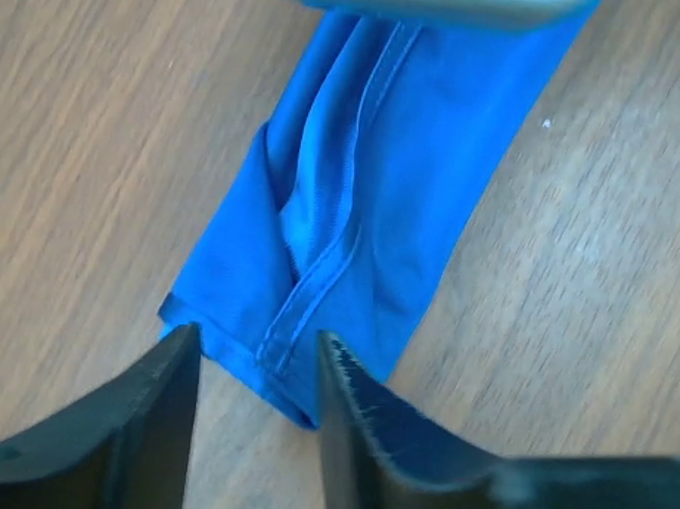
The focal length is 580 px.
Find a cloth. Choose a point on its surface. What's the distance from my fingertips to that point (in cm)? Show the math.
Where the fingertips would meet: at (256, 341), depth ≈ 14.8 cm
Cloth: at (332, 233), depth ≈ 18.9 cm
Ahead = object depth - fingertip depth = 18.9 - 14.8 = 4.1 cm
Right of the fingertips ≈ 2.3 cm
Down from the fingertips ≈ -2.9 cm
Distance = √(ahead² + right² + down²) = √(4.1² + 2.3² + (-2.9)²) = 5.5 cm
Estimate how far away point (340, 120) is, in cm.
19.8
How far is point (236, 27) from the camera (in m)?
0.226
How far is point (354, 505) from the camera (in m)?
0.072
